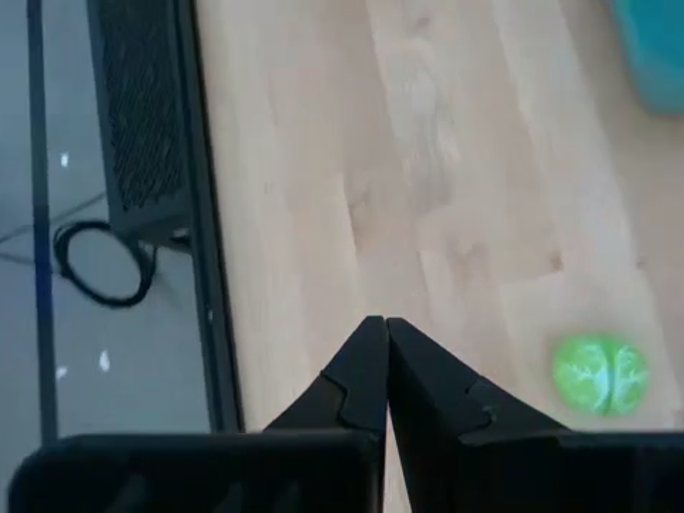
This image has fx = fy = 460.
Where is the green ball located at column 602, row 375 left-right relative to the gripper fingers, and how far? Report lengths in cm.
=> right 13.5 cm
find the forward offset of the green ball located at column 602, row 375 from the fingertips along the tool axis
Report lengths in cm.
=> approximately 12.7 cm
